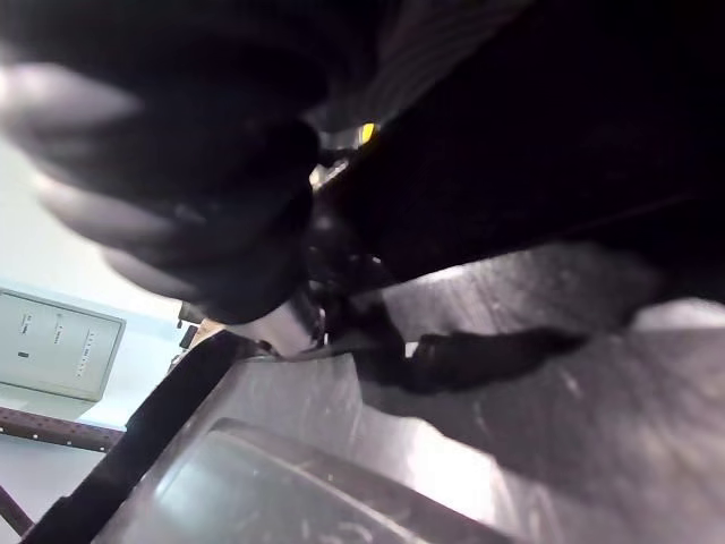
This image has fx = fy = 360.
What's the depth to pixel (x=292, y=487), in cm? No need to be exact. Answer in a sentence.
Along the camera's viewing axis, pixel (x=292, y=487) is 10 cm out.
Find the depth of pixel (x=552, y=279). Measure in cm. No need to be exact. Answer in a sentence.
The camera is separated from pixel (x=552, y=279) by 8 cm.
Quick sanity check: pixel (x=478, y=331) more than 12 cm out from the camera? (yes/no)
No.
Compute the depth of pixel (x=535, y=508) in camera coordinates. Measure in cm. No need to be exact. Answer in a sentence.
In this image, the depth of pixel (x=535, y=508) is roughly 6 cm.
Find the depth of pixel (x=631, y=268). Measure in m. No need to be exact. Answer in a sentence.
In this image, the depth of pixel (x=631, y=268) is roughly 0.07 m.
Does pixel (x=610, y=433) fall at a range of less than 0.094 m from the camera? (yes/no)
Yes.
